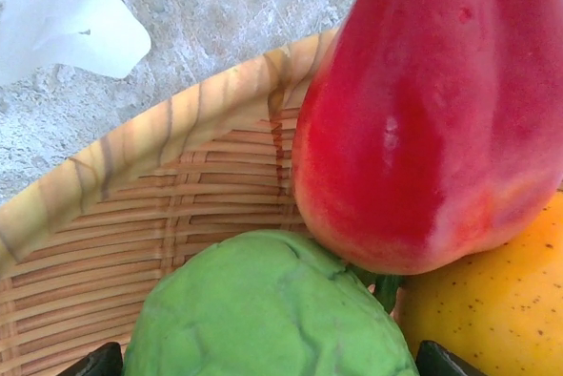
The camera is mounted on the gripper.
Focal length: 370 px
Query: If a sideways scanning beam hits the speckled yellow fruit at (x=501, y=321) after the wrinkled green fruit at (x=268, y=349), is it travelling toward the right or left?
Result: Right
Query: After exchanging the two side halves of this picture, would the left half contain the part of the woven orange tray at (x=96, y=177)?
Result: No
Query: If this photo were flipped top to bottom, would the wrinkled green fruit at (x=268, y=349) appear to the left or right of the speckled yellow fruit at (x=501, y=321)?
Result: Left
